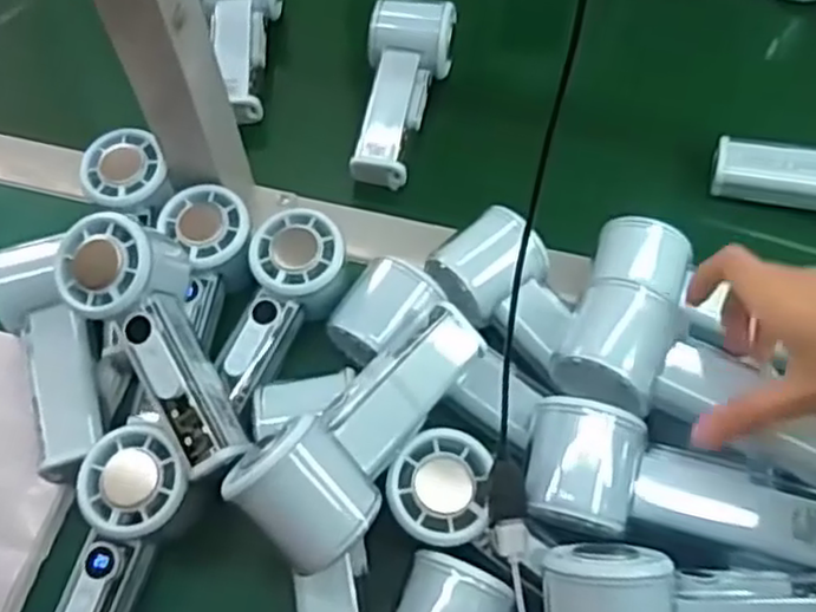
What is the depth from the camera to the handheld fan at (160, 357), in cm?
45.0
